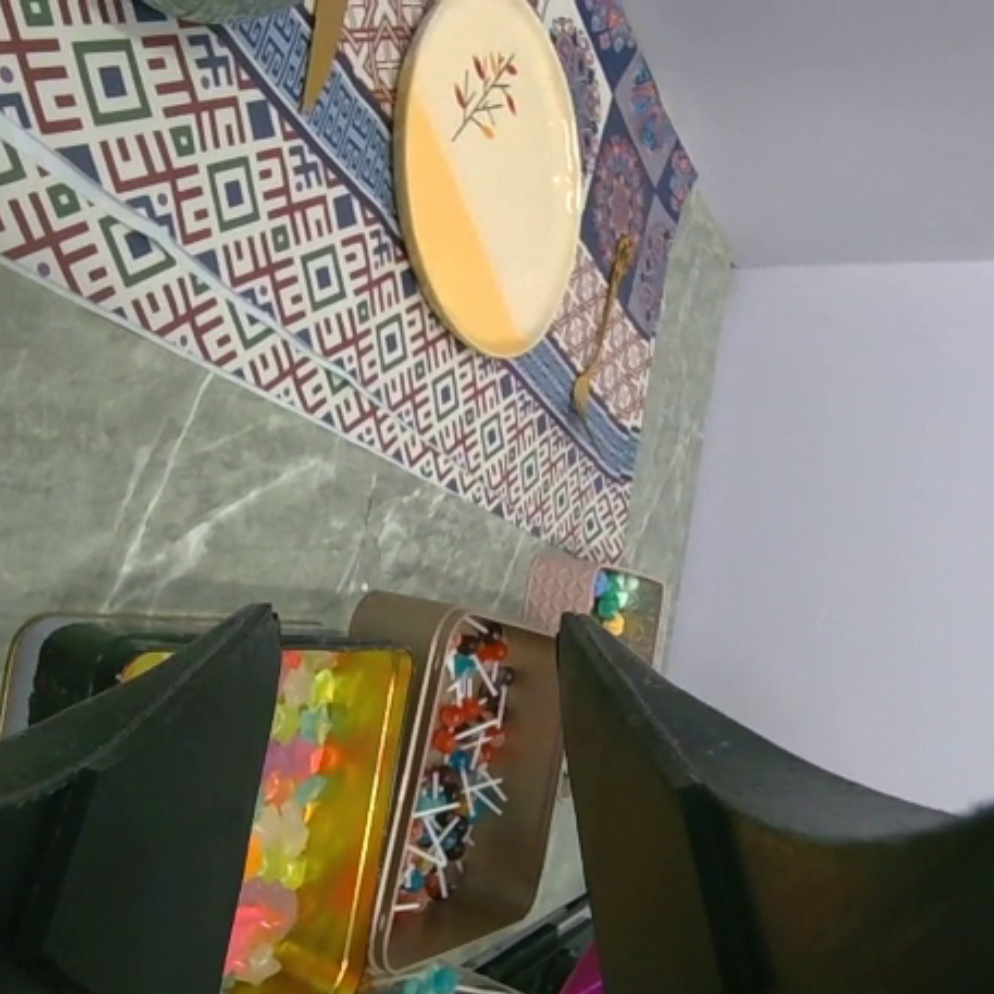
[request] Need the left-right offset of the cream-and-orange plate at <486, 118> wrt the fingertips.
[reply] Best guess: 20 millimetres right.
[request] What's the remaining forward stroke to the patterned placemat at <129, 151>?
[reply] It's 212 millimetres.
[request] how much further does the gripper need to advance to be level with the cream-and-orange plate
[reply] 402 millimetres in the pointing direction.
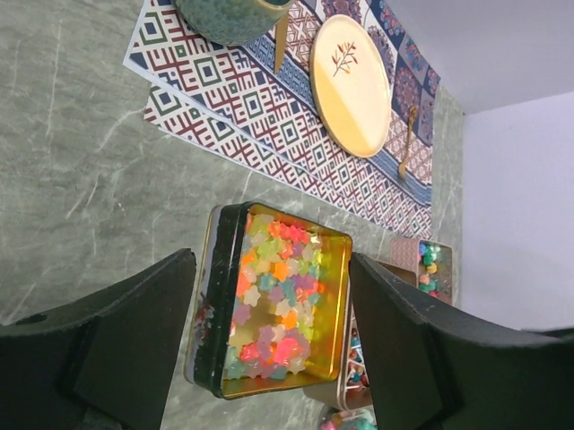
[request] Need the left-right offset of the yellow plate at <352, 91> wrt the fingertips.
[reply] Best guess: 99 millimetres right.
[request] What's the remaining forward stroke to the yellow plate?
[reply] It's 396 millimetres.
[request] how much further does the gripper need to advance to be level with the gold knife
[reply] 347 millimetres in the pointing direction.
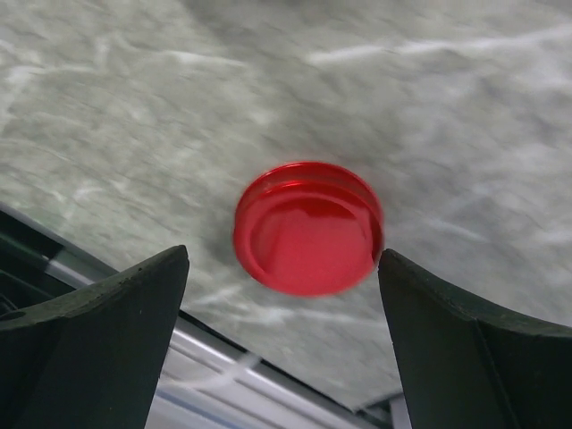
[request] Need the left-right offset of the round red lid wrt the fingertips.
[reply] Best guess: 11 millimetres right.
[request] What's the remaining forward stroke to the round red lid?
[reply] It's 6 millimetres.
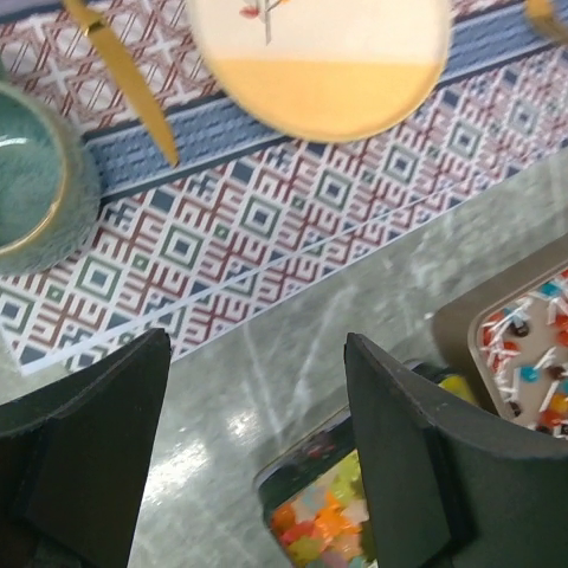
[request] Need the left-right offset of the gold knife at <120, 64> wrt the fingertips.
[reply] Best guess: 106 millimetres left.
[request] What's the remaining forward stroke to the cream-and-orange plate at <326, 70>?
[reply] It's 267 millimetres.
